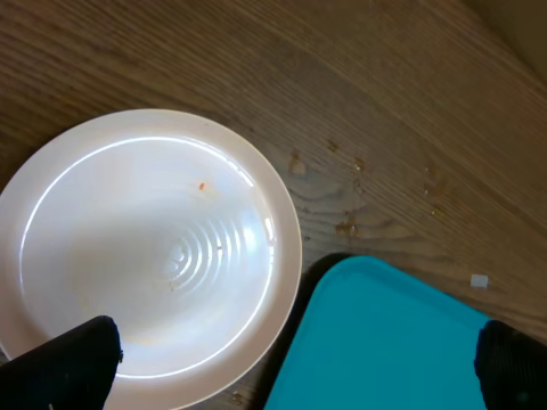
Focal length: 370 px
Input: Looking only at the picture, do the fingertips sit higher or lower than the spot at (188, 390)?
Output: Higher.
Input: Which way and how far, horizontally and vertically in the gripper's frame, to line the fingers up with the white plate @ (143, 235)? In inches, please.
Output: Left 3.9 in, down 2.0 in.
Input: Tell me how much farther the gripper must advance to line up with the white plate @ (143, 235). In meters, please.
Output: 0.137 m.
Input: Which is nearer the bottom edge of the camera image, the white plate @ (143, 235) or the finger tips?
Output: The finger tips.
